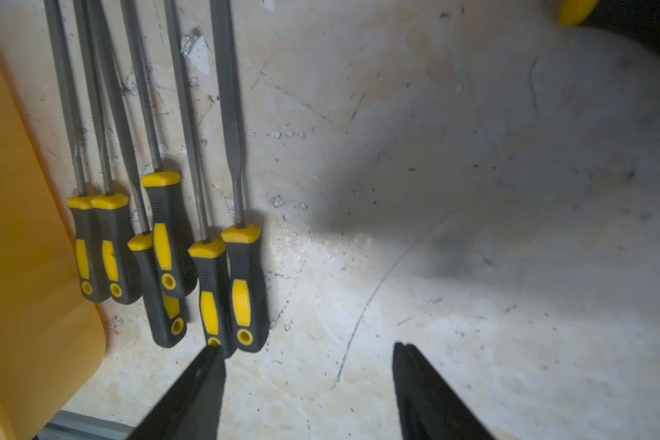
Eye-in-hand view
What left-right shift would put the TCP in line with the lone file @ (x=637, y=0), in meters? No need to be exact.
0.08 m to the right.
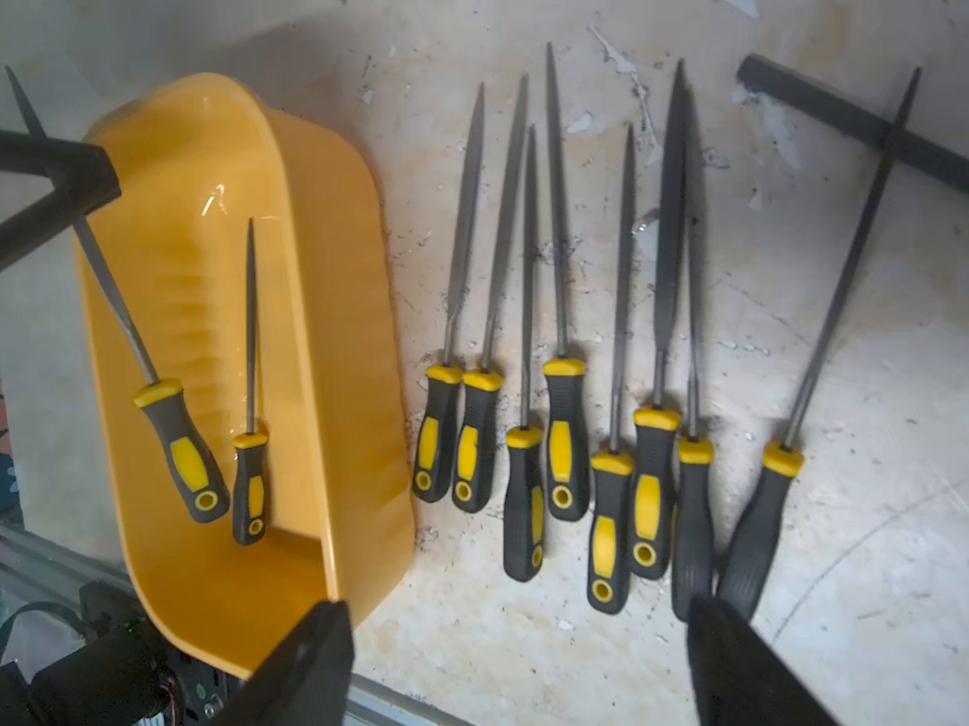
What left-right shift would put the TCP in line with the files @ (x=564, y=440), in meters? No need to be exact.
0.02 m to the right.
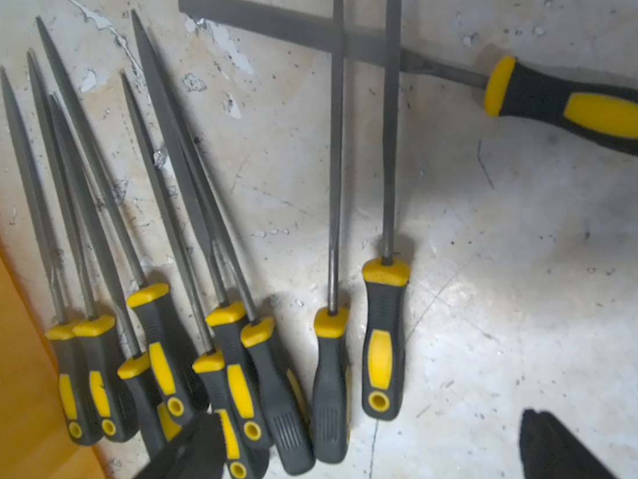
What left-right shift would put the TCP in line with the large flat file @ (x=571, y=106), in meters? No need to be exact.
0.06 m to the right.
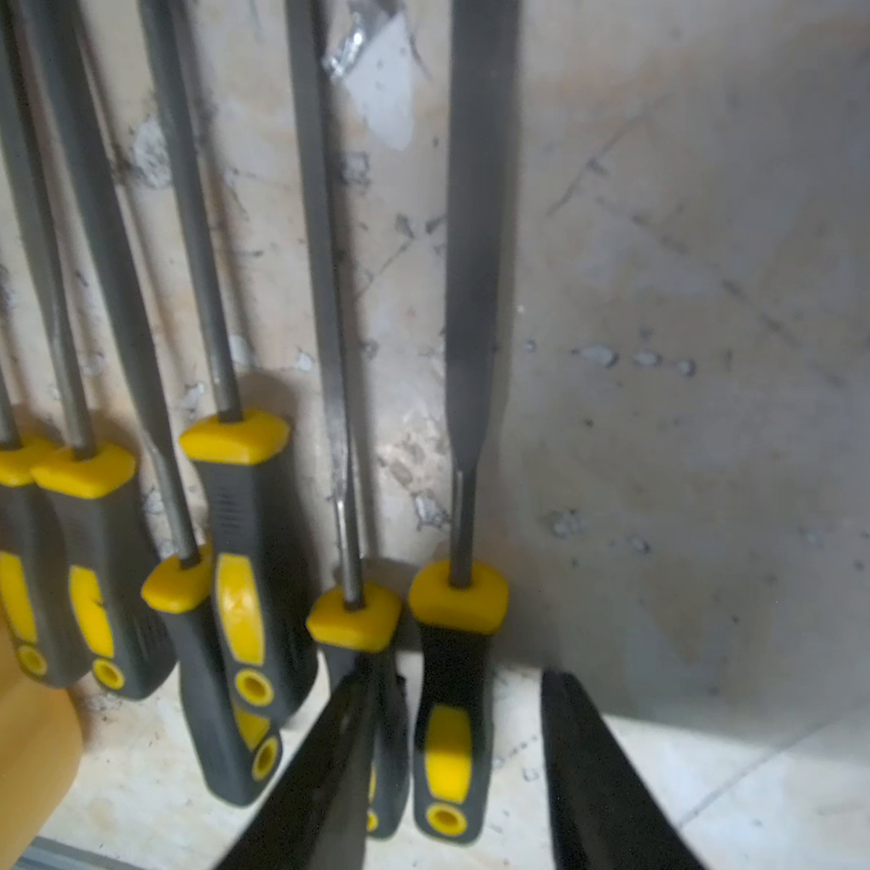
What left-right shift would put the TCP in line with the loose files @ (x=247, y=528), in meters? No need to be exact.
0.04 m to the left.
